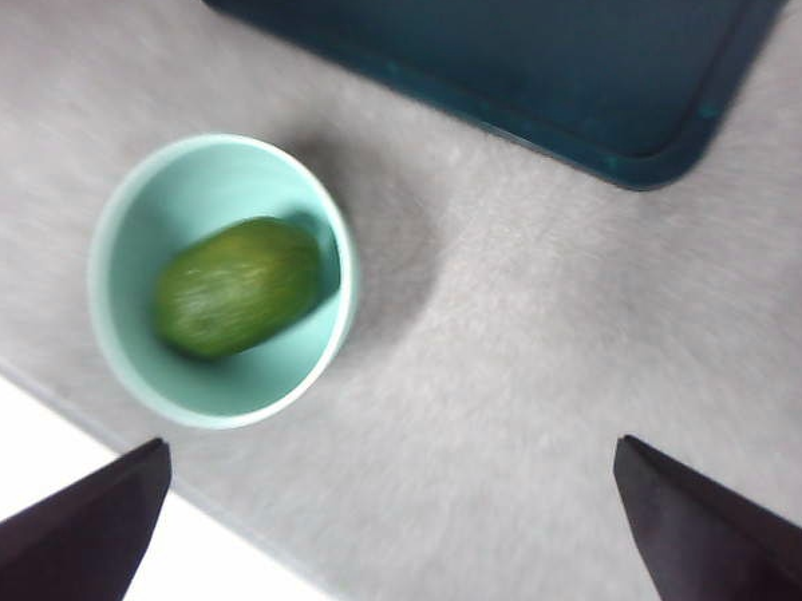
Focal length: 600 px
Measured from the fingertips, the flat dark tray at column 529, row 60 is 0.212 m away.
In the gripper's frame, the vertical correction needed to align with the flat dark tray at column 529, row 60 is 0.079 m up.
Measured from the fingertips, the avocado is 0.154 m away.
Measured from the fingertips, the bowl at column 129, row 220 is 0.200 m away.
